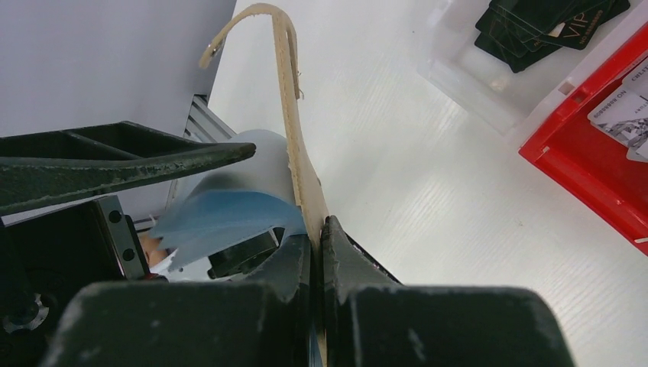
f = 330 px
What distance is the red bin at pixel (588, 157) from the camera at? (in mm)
about 268 mm
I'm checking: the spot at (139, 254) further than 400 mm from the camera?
no
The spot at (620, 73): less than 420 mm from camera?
yes
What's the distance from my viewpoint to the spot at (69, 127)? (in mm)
about 496 mm
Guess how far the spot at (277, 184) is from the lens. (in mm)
about 116 mm
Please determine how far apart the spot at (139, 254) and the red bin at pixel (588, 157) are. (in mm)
about 333 mm
